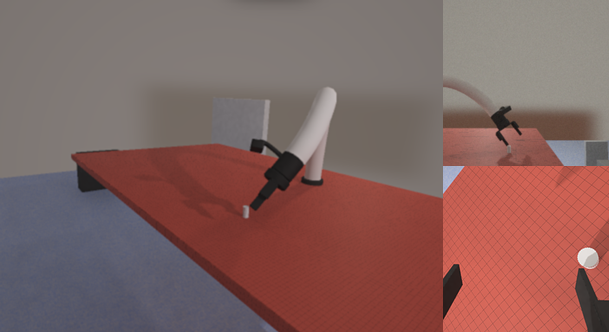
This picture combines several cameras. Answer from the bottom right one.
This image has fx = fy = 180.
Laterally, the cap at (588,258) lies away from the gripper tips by 5.9 cm to the right.
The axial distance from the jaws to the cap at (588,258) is 0.6 cm.
